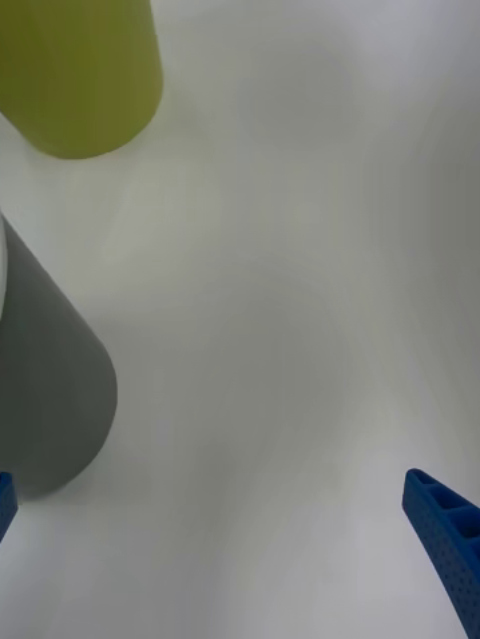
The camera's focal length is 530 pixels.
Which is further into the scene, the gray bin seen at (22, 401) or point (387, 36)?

Point (387, 36)

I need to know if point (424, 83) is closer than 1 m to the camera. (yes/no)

Yes

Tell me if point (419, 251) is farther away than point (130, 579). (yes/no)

Yes

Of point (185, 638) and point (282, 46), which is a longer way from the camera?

Point (282, 46)

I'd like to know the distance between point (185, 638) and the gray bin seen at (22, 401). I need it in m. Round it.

0.23 m

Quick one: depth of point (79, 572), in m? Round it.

0.38 m

